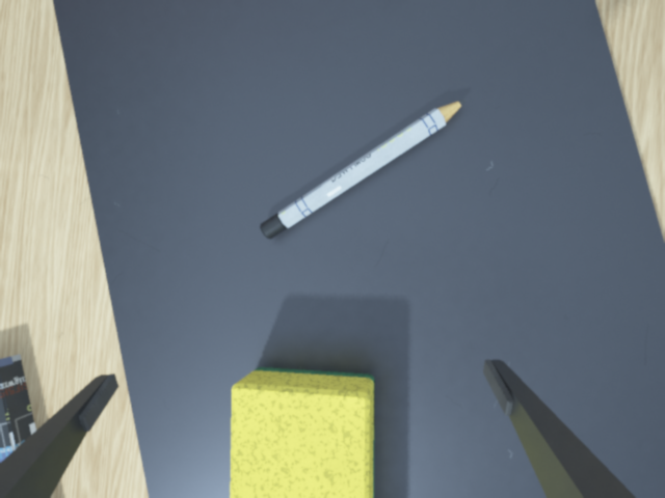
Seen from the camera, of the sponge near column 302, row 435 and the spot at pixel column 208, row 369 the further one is the spot at pixel column 208, row 369.
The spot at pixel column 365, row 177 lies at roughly 0.217 metres from the camera.
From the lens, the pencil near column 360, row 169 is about 0.208 metres away.
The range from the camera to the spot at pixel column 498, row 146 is 0.205 metres.
